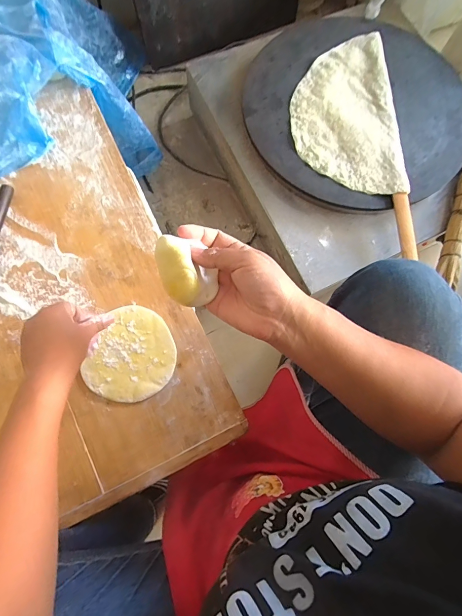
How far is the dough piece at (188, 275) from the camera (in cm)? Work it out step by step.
Endpoints: (186, 239), (186, 307)
Physical size ≈ 6.8 cm
Apparent size = 307 − 239 = 68 px
Focal length ≈ 330 px
Depth = focal length × physical size ÷ apparent size = 330 × 6.8 ÷ 68 = 33.0 cm
